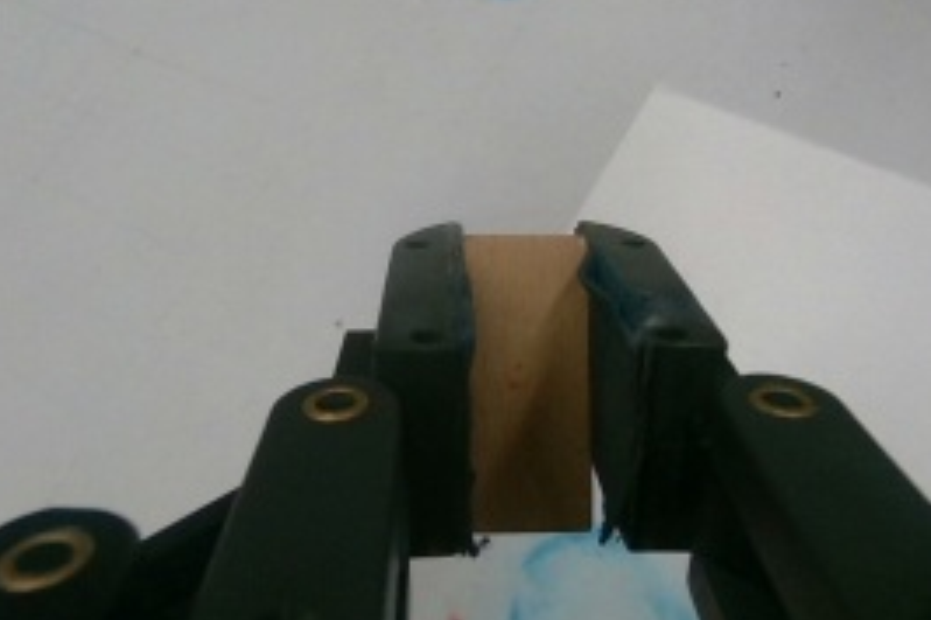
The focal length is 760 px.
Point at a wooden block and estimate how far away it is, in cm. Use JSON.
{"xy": [526, 376], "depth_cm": 10.2}
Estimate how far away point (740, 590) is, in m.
0.08
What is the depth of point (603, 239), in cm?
10.5
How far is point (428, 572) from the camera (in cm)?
20.1
